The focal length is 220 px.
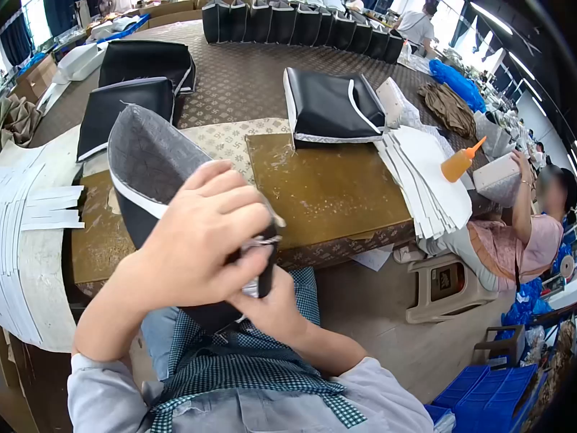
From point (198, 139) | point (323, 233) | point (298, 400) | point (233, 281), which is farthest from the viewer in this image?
point (198, 139)

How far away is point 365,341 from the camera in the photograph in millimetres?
1160

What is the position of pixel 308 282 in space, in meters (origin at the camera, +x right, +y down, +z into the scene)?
(0.059, 0.185, 0.602)

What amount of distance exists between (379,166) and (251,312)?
21.97 inches

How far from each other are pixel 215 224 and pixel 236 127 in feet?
1.702

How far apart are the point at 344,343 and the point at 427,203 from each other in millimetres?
460

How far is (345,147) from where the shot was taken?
24.16 inches

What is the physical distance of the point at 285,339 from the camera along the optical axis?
0.808 feet

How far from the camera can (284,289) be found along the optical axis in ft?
0.822

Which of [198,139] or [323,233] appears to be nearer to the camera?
[323,233]

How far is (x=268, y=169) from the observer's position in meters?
0.515

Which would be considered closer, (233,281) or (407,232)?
(233,281)

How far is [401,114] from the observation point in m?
0.655

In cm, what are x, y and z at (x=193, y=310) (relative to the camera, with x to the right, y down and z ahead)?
(-24.4, 25.1, 50.5)

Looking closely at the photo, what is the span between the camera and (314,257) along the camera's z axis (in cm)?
49.0

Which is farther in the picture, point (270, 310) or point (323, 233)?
point (323, 233)

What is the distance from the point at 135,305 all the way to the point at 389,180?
25.27 inches

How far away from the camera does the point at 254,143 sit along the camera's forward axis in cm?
54.3

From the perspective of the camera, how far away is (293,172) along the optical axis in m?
0.529

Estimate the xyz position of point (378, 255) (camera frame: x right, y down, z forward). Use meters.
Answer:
(0.509, 0.219, 1.160)

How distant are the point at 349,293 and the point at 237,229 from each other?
1.216 m

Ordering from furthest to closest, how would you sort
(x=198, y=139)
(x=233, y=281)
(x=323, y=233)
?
(x=198, y=139)
(x=323, y=233)
(x=233, y=281)

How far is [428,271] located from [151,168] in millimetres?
1456
